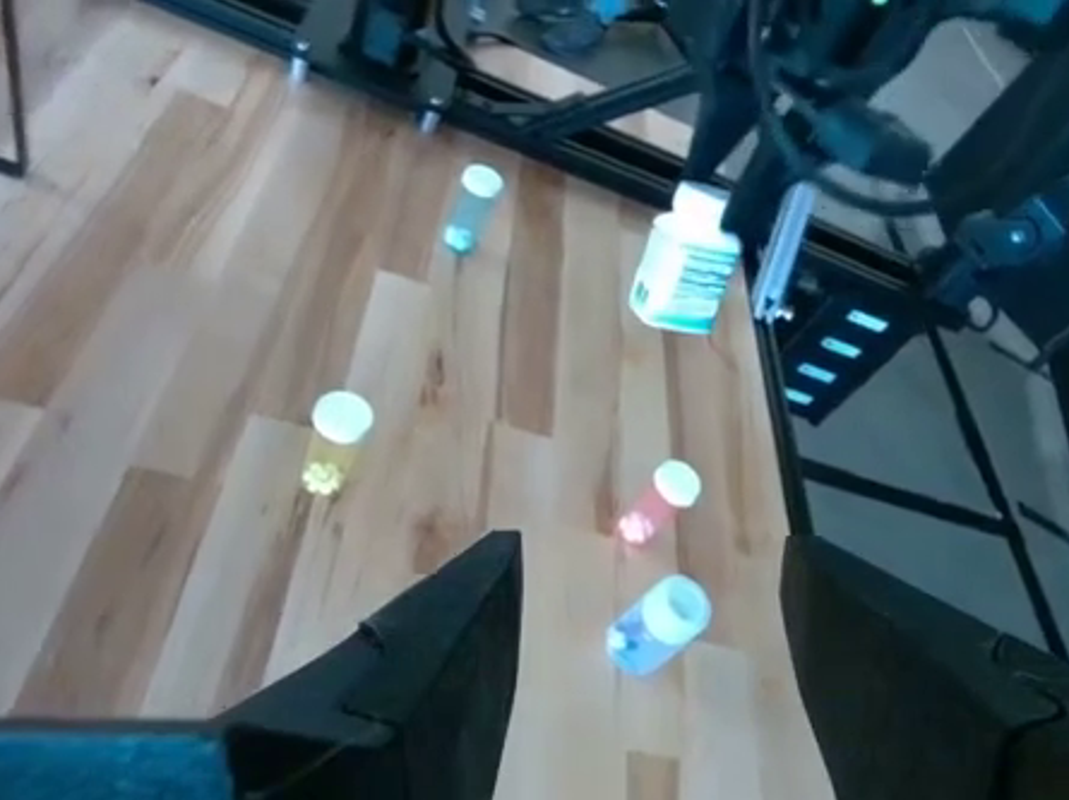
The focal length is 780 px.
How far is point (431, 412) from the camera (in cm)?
47.3
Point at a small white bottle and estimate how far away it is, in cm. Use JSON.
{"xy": [690, 260], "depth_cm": 46.1}
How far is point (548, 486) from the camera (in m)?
0.48
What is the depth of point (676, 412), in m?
0.57
